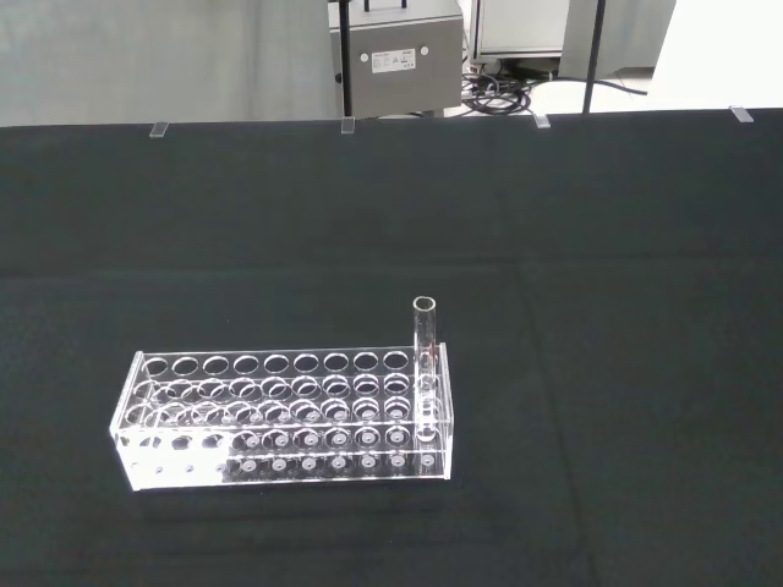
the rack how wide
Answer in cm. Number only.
10.3
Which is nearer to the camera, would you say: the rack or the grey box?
rack
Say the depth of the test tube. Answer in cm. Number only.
54.5
